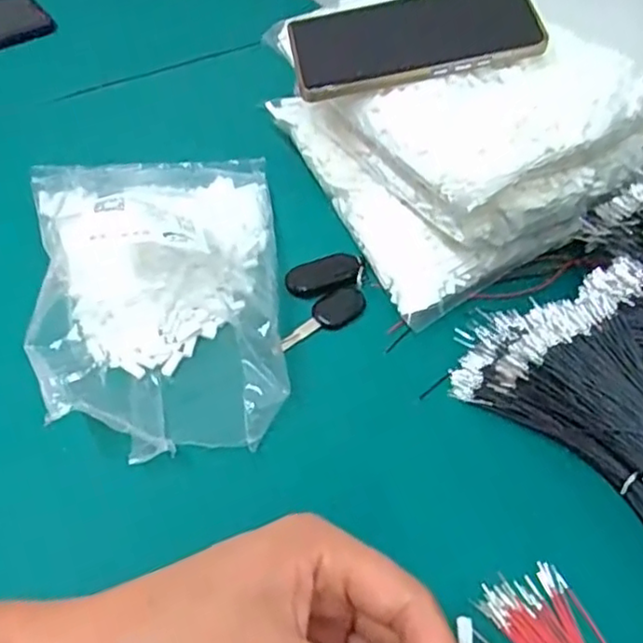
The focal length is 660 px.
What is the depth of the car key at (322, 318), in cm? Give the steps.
Edge pixels: (281, 342), (366, 302)
Real size: about 6.9 cm
Size in pixels = sqrt((366 - 281)^2 + (342 - 302)^2) = 94 px
Depth = focal length * real size / size in pixels = 660 * 6.9 / 94 = 48.4 cm
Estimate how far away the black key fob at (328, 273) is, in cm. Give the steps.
Edge pixels: (286, 288), (362, 262)
Real size: about 6.1 cm
Size in pixels = sqrt((362 - 286)^2 + (288 - 262)^2) = 80 px
Depth = focal length * real size / size in pixels = 660 * 6.1 / 80 = 50.3 cm
